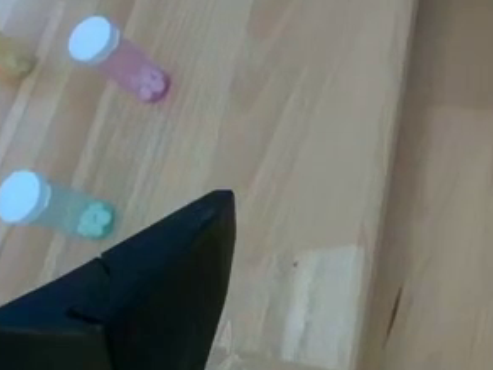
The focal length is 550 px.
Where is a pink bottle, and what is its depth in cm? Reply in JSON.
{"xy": [98, 48], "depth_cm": 29.1}
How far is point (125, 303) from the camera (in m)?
0.06
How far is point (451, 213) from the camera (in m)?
0.31
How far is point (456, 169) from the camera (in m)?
0.32
